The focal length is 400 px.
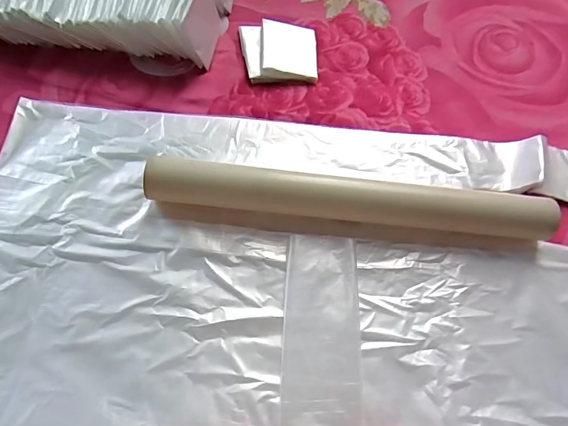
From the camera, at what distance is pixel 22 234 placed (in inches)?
13.53

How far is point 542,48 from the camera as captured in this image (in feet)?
1.616

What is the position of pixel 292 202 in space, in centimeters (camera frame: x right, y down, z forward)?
(0.7, -0.9, 35.5)

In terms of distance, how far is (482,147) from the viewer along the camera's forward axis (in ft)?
1.356

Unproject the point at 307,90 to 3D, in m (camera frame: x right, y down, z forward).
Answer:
(0.026, -0.134, 0.442)

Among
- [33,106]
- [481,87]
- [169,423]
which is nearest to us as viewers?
[169,423]

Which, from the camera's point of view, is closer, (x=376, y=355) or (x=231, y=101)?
(x=376, y=355)

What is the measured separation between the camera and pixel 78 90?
42.2cm

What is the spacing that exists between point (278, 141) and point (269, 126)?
0.022m

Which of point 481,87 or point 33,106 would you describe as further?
point 481,87

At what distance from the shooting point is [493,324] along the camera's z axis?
33.9 centimetres

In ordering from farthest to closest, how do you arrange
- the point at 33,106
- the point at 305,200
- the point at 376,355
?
the point at 33,106
the point at 305,200
the point at 376,355

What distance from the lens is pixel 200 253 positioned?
0.347 metres

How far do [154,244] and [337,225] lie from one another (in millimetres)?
163

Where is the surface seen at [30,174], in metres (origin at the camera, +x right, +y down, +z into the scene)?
(-0.231, -0.035, 0.369)

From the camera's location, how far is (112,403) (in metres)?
0.293

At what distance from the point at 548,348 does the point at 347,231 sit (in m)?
0.189

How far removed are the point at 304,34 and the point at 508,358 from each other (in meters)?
0.386

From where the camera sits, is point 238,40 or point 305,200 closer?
point 305,200

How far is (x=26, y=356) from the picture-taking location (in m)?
0.306

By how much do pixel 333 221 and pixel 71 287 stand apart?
228mm

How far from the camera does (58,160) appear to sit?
37.7cm

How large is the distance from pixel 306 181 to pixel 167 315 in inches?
6.46
